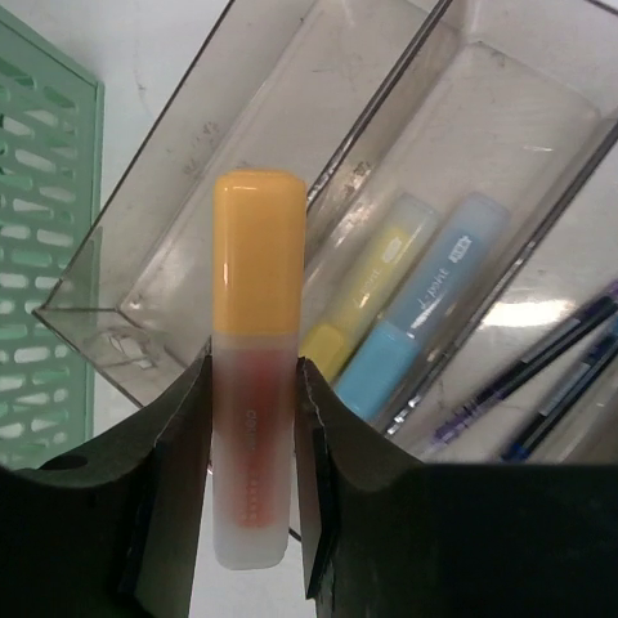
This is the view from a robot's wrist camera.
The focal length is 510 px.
[request] Would light from a torch held at the orange-capped highlighter @ (258, 202) have to travel right or left across the picture to reach the marker @ (595, 361)?
[reply] Right
[request] A horizontal scan of the image sees the marker @ (595, 361) before the orange-capped highlighter @ (258, 202). At which edge, left or right, does the scan finish?
[reply] Left
[request] First claim: the orange-capped highlighter @ (258, 202) is not nearer the camera than the marker @ (595, 361). Second claim: the marker @ (595, 361) is not nearer the camera than the orange-capped highlighter @ (258, 202). Which is accurate, the first claim or the second claim?
[reply] The second claim
